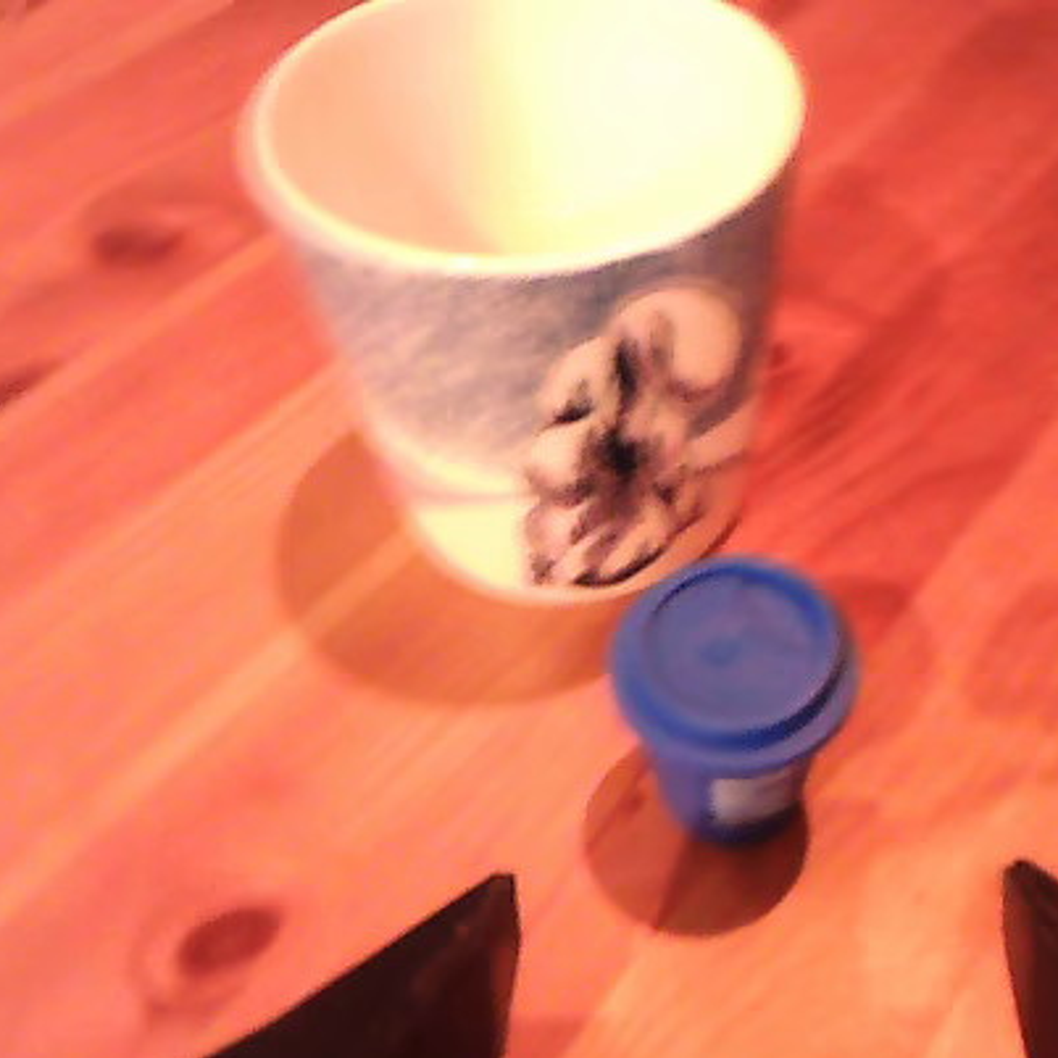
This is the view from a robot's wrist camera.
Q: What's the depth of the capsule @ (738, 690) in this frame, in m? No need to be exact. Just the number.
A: 0.17
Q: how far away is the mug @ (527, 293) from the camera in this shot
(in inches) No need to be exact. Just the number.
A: 6
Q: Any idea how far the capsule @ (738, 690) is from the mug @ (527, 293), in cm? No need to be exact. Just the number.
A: 6
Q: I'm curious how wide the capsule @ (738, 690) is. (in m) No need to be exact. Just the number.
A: 0.03
